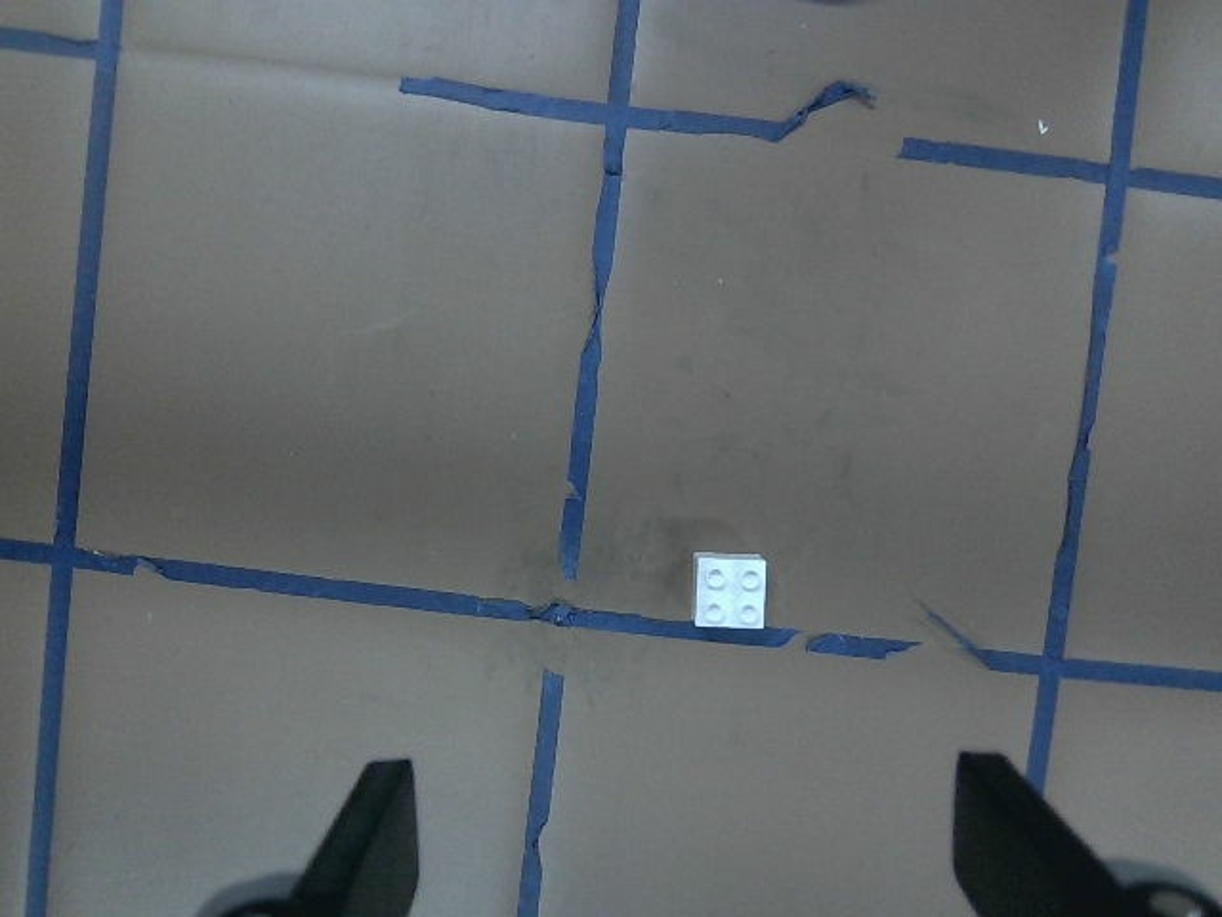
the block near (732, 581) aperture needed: 3.2 centimeters
